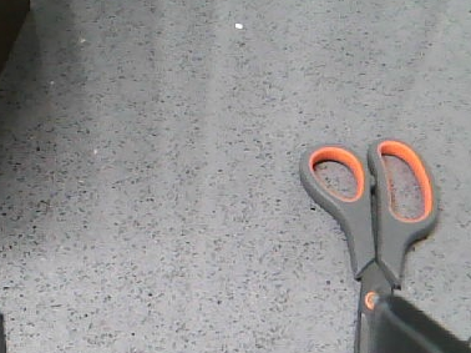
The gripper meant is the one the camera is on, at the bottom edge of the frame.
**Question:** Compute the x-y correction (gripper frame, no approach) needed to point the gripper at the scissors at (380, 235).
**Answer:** 10.5 cm right / 7.4 cm down

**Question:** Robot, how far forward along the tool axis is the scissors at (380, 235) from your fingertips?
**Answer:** 19.9 cm

